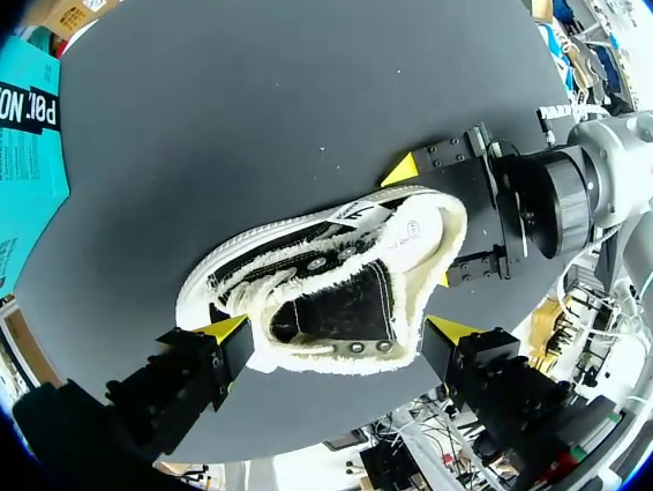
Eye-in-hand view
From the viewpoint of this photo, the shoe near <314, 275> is 127 millimetres away.
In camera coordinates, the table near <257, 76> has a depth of 170 millimetres.
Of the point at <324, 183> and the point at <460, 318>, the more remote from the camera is the point at <460, 318>.
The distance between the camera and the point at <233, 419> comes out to 248 millimetres.
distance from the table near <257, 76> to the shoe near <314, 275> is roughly 176 millimetres
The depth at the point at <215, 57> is 157 millimetres.
